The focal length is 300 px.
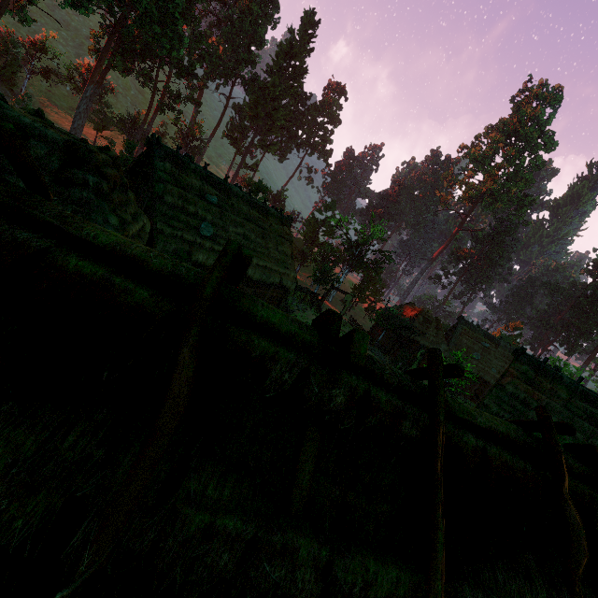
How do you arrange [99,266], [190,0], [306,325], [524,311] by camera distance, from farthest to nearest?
1. [524,311]
2. [190,0]
3. [306,325]
4. [99,266]

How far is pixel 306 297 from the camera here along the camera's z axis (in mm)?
37688

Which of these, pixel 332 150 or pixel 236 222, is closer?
pixel 236 222

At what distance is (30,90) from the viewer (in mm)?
42438

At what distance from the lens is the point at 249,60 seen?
154ft

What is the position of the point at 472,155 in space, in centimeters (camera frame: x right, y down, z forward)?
(3567, -2952, 6153)

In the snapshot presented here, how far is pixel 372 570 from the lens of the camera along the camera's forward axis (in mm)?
2104

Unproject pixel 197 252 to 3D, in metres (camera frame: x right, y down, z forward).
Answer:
(-5.86, -2.68, 17.30)

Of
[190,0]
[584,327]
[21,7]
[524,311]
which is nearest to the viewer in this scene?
[21,7]

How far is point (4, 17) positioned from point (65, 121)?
2056 cm

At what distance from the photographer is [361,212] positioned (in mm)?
69375

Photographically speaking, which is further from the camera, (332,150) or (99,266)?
(332,150)

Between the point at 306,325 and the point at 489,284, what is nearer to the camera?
the point at 306,325

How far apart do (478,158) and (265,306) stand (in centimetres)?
7815

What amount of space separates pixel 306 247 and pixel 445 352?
26975 mm

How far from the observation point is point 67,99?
4738 centimetres

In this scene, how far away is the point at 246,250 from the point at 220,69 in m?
54.7

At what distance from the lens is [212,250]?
18.3 m

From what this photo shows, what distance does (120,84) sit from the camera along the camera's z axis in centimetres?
5750

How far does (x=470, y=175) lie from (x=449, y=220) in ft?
49.2

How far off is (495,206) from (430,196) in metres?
18.1

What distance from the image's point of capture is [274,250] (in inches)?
917

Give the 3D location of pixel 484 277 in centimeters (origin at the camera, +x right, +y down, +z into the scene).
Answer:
(4253, -504, 6856)
